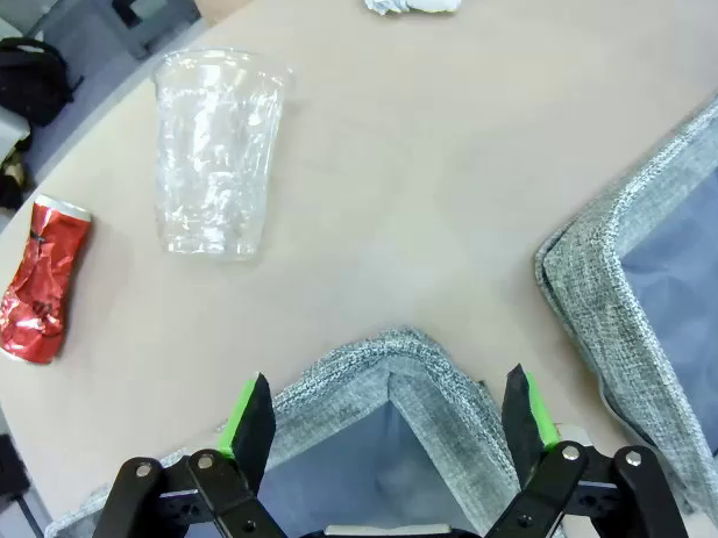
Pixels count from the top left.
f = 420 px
> Work out how far the crushed red metal can at [37, 280] is from the camera's viewpoint. Report lengths in centimeters. Number only.
25.3
> Could you work out the distance between the crushed red metal can at [37, 280] and the surface at [476, 494] (centimeters)? Number only.
33.6
> Find the depth of the surface at [243, 235]. Report lengths in centimeters. Number only.
25.0
> Tell me the distance from the viewpoint to the surface at [450, 275]. Report lengths in centimeters. Number only.
23.8
> Can you tell how far the surface at [577, 255] is from the camera (centimeters)? Number only.
17.0
> Depth reading at the surface at [456, 445] (centimeters)? Number only.
21.4
